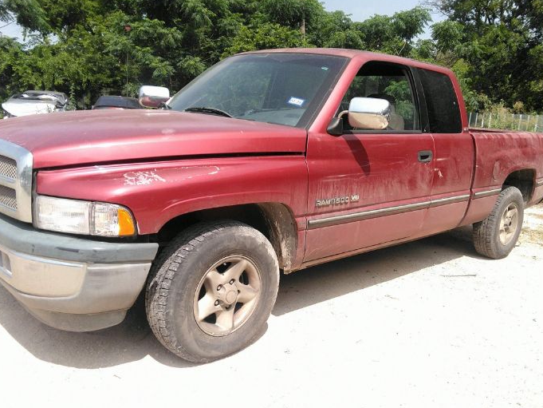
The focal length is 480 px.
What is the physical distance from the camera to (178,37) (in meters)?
18.0

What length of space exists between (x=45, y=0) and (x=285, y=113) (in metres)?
34.0

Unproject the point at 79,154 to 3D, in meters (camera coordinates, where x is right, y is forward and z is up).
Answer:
(-0.88, 2.24, 0.23)

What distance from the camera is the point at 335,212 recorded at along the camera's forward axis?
10.3ft

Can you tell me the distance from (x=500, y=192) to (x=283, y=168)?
296cm

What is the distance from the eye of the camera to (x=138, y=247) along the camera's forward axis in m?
2.34

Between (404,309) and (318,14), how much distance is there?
57.8 ft

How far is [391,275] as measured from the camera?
169 inches

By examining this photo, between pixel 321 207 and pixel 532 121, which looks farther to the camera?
pixel 532 121

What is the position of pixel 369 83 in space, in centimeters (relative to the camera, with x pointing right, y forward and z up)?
(80, 391, 98)

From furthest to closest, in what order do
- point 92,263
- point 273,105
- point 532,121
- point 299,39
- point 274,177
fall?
point 299,39 → point 532,121 → point 273,105 → point 274,177 → point 92,263

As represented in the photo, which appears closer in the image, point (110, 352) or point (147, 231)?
point (147, 231)

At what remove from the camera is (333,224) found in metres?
3.15

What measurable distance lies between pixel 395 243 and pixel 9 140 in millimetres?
2715

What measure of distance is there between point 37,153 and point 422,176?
8.85 feet

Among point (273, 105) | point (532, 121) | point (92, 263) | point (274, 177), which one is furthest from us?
point (532, 121)

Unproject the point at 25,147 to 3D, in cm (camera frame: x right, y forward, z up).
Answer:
(-115, 231, 27)

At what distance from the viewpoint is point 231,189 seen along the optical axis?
2.59 m

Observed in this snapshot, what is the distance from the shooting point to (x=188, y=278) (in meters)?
2.50

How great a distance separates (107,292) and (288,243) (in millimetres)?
1155

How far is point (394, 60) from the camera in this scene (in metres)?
3.80

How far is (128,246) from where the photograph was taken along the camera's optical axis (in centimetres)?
232

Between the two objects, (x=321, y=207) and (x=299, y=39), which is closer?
(x=321, y=207)
